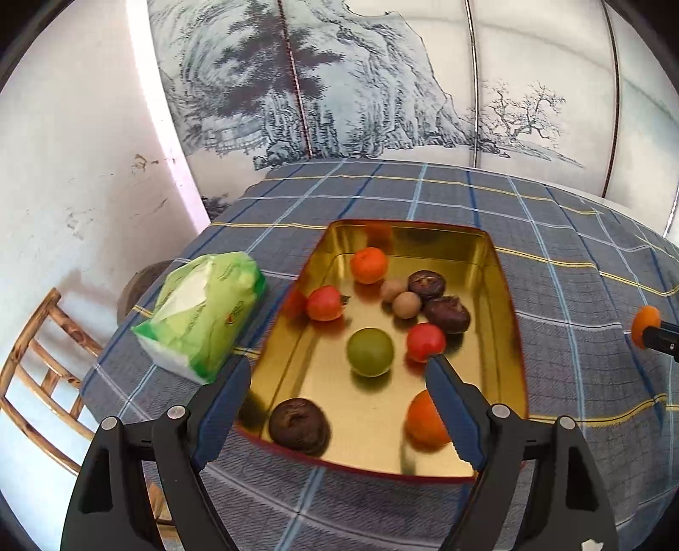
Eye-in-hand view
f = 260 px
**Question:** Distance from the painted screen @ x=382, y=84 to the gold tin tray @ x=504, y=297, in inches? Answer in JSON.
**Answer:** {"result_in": 25.4}

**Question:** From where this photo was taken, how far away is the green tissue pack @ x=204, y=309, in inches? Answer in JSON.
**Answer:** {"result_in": 7.8}

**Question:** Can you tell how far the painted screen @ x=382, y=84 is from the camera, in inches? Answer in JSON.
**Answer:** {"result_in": 20.8}

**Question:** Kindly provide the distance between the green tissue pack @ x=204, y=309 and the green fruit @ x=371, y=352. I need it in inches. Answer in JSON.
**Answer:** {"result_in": 5.5}

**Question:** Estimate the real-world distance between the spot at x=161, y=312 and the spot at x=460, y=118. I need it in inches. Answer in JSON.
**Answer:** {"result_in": 30.6}

